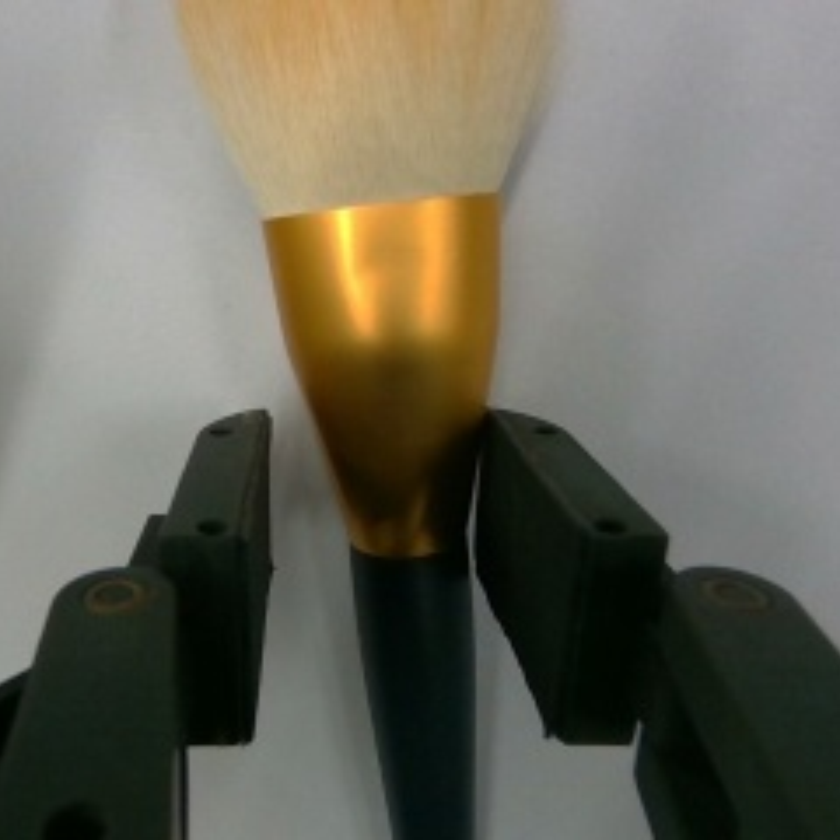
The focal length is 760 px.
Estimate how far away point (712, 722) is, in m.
0.056
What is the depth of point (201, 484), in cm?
8.0
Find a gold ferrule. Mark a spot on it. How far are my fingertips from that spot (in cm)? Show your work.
Where the fingertips would meet: pixel (378, 470), depth ≈ 11.4 cm
Gold ferrule: pixel (383, 267), depth ≈ 8.2 cm
Forward = object depth - fingertip depth = 8.2 - 11.4 = -3.2 cm
Right of the fingertips ≈ -0.2 cm
Down from the fingertips ≈ -2.4 cm
Total distance = √(forward² + right² + down²) = √((-3.2)² + (-0.2)² + (-2.4)²) = 4.0 cm
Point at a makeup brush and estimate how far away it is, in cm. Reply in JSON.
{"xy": [369, 92], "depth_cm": 7.7}
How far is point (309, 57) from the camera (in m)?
0.076
